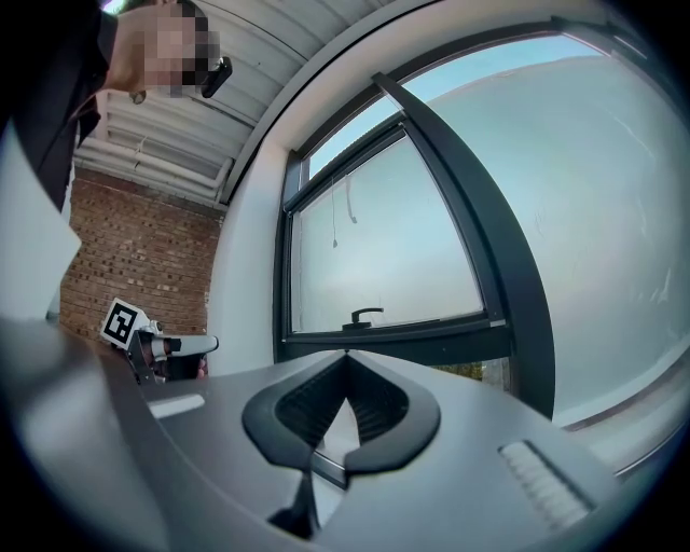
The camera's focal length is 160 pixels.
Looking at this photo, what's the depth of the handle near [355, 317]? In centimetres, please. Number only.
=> 54.6
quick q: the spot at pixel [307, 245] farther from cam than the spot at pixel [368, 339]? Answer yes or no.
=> Yes
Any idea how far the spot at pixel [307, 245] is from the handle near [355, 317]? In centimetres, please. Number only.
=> 50.8
